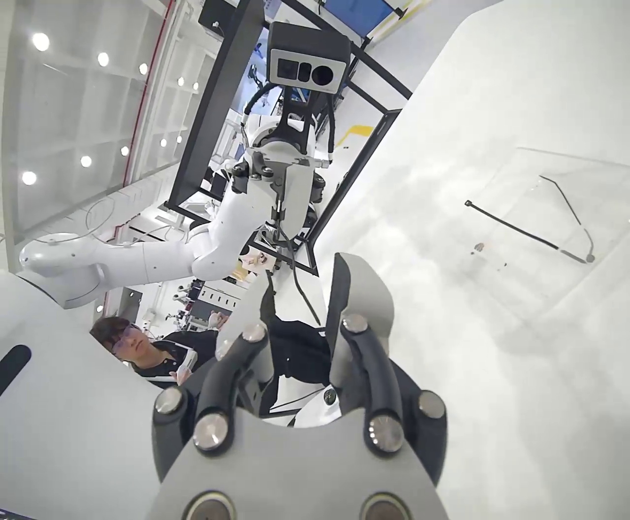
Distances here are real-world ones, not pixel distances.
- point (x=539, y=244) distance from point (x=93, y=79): 406.3 centimetres
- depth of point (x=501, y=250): 21.9 centimetres
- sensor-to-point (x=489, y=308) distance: 20.9 centimetres
